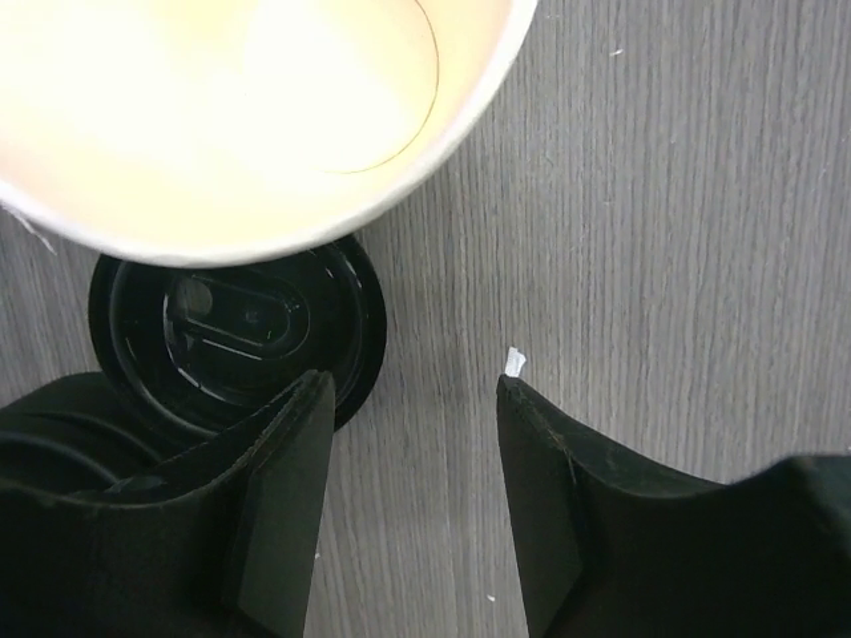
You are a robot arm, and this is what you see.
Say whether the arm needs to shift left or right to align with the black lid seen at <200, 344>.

left

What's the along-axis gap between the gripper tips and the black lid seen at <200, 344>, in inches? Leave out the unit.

1.0

